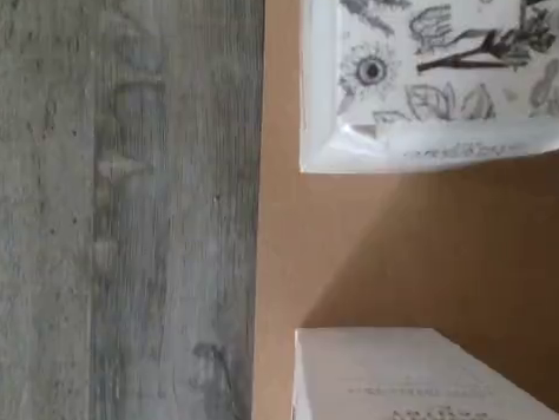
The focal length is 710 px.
Which is the more faraway one, the point at (340, 5) or the point at (172, 59)?
[1] the point at (340, 5) [2] the point at (172, 59)
[2]
Which is the more faraway one, the point at (245, 227) or the point at (268, 313)?
[1] the point at (245, 227) [2] the point at (268, 313)
[1]
Which is the more faraway one, the point at (77, 216) or the point at (340, 373)?
[1] the point at (340, 373) [2] the point at (77, 216)
[2]
what's the real distance the point at (77, 216) to the point at (172, 59)
[1] 29 mm [2] 16 mm [3] 103 mm [4] 55 mm
[3]
Please give distance of the point at (268, 313) from the point at (278, 35).
[1] 265 mm [2] 131 mm
[2]
Please report the distance between the lens and the point at (278, 35).
[1] 218 mm [2] 337 mm
[2]
